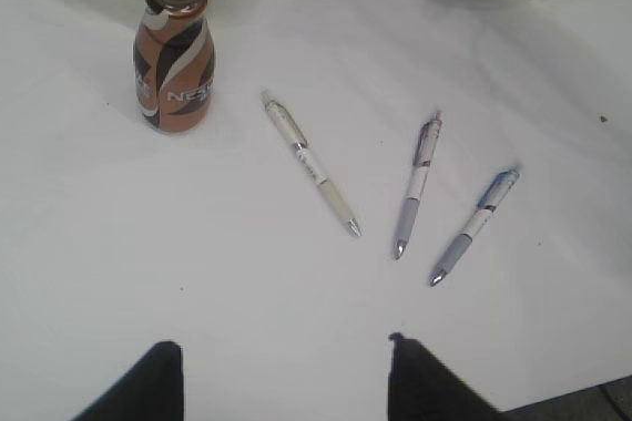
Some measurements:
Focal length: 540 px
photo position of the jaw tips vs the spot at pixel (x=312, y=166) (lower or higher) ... lower
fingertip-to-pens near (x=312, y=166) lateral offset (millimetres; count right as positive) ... +24
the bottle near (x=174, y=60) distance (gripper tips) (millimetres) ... 287
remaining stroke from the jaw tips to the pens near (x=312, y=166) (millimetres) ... 346
